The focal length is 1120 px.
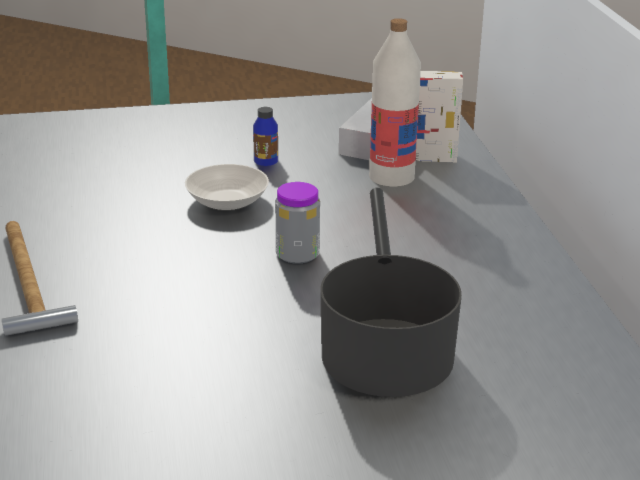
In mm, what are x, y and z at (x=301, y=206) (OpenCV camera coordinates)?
(-30, -54, 1820)

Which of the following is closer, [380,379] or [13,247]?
[380,379]

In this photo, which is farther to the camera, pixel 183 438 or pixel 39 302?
pixel 39 302

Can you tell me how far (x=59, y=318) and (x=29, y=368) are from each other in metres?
0.108

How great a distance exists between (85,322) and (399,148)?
2.302 ft

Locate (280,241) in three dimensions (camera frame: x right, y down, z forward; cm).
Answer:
(-6.6, 0.2, 186.2)

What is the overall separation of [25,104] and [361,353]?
338.0cm

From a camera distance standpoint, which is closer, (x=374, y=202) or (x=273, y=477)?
(x=273, y=477)

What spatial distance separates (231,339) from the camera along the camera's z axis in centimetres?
167.6

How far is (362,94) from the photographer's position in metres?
2.542

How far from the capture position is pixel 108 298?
1.773m

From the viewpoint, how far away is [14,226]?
192.5 centimetres

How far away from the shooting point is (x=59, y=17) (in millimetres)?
5450

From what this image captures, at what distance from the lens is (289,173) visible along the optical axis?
2.177 m

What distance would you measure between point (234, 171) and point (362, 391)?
27.07 inches

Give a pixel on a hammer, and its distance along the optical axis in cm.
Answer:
[31,293], 173.6 cm

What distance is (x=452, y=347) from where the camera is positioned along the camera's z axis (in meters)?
1.580

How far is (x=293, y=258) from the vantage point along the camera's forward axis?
1.864 metres

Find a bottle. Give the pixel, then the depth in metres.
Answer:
(394, 109), 2.056 metres
